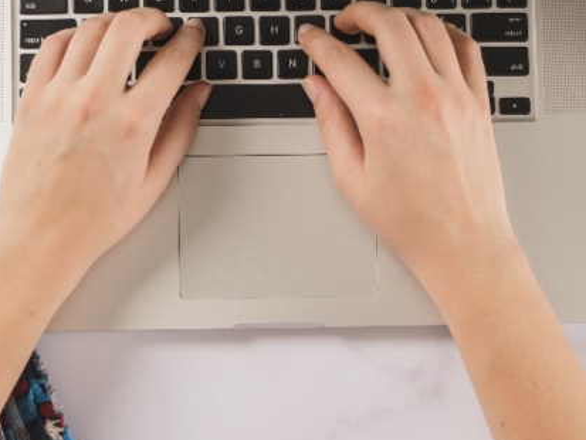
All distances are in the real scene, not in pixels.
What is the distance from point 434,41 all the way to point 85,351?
0.35 meters

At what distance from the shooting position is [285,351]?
0.79 m

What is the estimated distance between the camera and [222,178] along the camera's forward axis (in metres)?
0.77

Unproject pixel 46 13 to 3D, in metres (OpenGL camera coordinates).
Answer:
(-0.18, 0.15, -0.79)

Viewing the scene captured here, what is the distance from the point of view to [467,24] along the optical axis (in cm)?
79

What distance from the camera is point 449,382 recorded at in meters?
0.79

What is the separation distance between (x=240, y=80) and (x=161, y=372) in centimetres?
23

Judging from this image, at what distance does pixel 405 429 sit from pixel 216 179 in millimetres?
238

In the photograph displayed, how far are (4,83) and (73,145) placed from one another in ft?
0.29

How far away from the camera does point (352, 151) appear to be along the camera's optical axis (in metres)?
0.76

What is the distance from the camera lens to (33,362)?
0.76m

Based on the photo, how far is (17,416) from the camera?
2.42 ft

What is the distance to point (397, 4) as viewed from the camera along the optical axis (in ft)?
2.62

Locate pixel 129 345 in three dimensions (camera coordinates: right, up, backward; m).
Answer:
(-0.13, -0.10, -0.79)

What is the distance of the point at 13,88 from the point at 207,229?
7.1 inches

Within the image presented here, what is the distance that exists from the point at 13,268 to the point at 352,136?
26cm

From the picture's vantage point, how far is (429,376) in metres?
0.79

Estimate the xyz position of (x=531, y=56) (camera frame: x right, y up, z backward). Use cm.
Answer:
(18, 12, -79)
